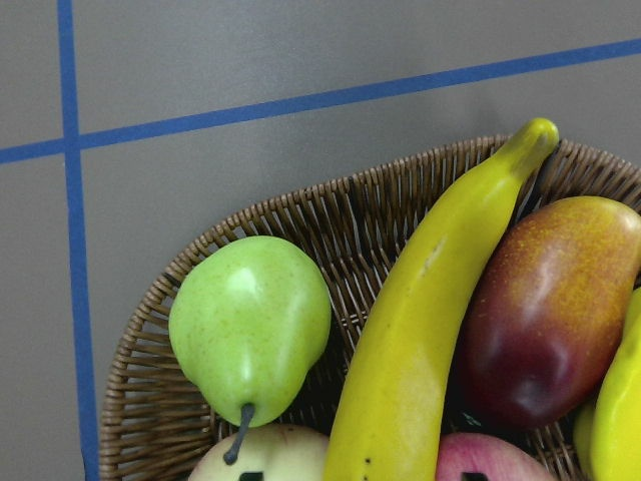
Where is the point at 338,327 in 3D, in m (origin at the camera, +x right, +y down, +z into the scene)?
(0.009, 0.047, 0.247)

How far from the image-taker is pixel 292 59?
292 mm

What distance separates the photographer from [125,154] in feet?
0.934

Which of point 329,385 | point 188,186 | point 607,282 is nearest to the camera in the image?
point 607,282

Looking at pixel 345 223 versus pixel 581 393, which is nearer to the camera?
pixel 581 393

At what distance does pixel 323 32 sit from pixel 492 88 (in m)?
0.112

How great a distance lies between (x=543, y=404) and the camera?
194mm

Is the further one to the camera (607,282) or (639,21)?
(639,21)

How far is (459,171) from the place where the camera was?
0.238m

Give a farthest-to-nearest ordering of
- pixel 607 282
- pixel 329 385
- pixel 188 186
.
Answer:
pixel 188 186, pixel 329 385, pixel 607 282

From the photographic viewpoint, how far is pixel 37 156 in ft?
0.941

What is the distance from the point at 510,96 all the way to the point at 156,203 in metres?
0.224

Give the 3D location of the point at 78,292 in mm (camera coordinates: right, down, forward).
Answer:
(-141, 31, 269)

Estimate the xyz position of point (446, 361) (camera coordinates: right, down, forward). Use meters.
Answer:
(0.052, 0.051, 0.191)

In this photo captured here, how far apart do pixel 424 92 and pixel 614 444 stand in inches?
8.14

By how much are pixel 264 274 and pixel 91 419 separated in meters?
0.148

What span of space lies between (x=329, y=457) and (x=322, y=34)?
0.244 metres

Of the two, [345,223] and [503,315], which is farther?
[345,223]

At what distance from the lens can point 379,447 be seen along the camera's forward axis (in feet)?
0.562

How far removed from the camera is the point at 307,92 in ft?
0.943

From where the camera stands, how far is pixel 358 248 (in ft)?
0.831

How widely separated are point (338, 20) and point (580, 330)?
0.228 meters

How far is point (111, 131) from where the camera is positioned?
0.945 feet
